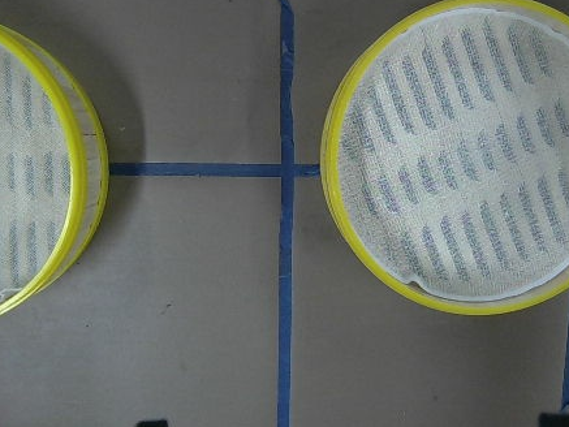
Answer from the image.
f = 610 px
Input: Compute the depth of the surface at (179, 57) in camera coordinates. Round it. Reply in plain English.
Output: The camera is 0.46 metres from the surface at (179, 57).
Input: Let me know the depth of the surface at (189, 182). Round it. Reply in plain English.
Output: The depth is 0.48 metres.
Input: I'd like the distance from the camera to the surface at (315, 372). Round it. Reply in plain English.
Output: 0.50 metres or so.
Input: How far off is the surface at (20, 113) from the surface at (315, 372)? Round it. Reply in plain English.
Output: The distance is about 0.30 metres.
